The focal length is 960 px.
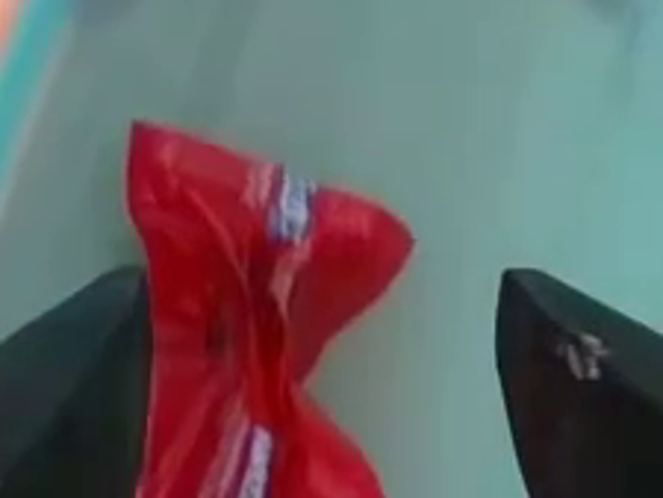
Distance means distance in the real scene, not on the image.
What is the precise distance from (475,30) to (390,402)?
0.260ft

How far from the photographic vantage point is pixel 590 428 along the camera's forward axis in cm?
8.7

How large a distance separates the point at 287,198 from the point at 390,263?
27mm

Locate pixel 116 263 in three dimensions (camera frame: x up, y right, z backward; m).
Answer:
(-0.003, -0.039, -0.172)

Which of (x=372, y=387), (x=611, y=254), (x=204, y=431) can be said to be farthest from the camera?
(x=611, y=254)

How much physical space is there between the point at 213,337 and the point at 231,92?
49mm

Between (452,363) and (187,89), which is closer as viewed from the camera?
(187,89)

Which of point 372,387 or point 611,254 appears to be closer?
point 372,387

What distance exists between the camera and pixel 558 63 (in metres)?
0.211

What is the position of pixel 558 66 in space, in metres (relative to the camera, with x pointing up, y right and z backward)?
(0.040, 0.049, -0.211)

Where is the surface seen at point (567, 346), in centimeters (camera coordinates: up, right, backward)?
(-0.9, 2.1, -9.0)

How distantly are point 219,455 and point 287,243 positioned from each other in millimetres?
37

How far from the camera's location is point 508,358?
0.104 metres

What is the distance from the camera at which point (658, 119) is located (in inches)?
8.74

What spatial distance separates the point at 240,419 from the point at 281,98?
2.47 inches

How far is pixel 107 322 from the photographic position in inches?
3.43

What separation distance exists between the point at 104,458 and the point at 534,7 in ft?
0.522

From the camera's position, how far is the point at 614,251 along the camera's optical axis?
0.710 ft

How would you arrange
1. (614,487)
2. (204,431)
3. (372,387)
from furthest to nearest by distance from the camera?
(372,387) → (204,431) → (614,487)

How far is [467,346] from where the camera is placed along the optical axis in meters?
0.201

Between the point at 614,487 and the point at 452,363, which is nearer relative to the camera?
the point at 614,487

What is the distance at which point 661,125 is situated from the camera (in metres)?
0.222

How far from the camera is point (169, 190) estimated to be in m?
0.159
